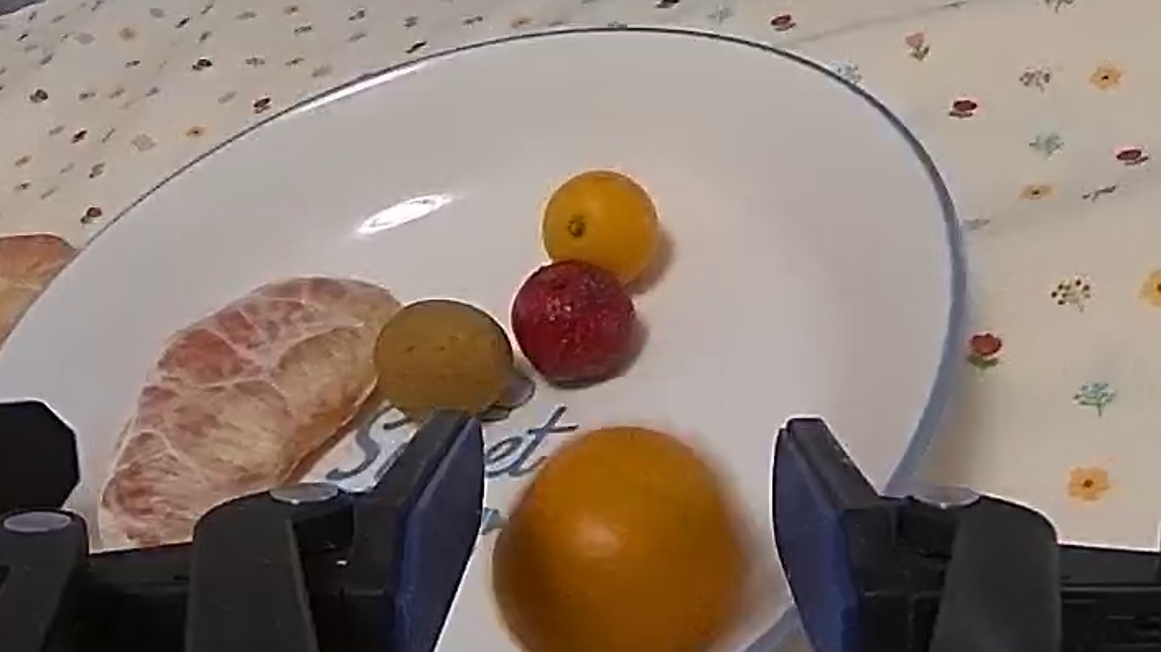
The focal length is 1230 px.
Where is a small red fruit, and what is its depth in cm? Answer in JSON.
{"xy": [573, 320], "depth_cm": 23.6}
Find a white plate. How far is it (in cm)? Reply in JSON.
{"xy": [812, 282], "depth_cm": 23.2}
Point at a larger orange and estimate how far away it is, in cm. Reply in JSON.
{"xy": [620, 557], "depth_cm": 12.7}
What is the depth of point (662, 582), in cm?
12.8
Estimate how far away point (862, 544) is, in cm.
9.7
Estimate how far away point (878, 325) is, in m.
0.206
